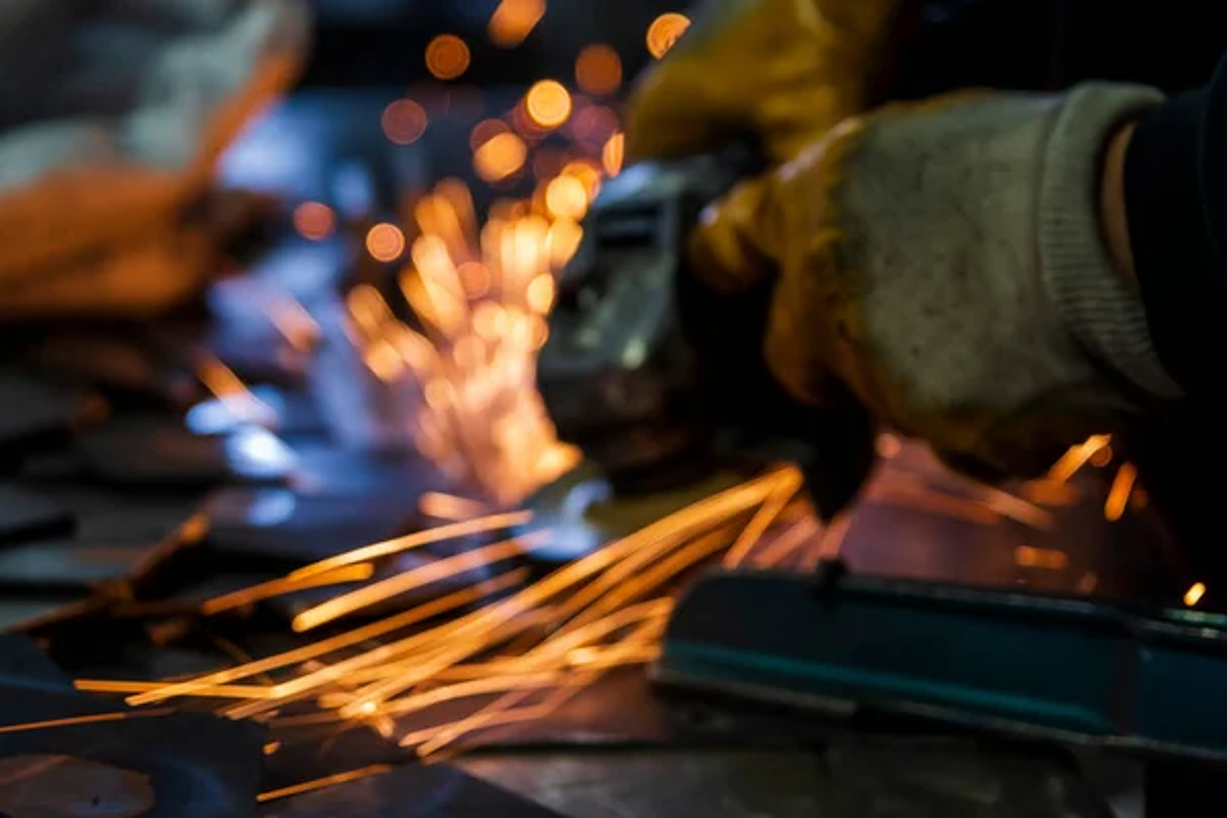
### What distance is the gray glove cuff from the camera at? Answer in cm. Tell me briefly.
That's 54.2 cm.

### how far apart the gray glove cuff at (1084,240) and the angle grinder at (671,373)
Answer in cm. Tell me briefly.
I get 24.0 cm.

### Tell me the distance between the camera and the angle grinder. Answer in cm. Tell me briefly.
Roughly 75.0 cm.

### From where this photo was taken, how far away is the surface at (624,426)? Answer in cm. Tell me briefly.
The surface at (624,426) sits about 76.5 cm away.

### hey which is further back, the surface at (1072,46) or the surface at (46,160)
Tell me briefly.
That would be the surface at (46,160).

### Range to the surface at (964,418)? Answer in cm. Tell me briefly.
Around 58.5 cm.

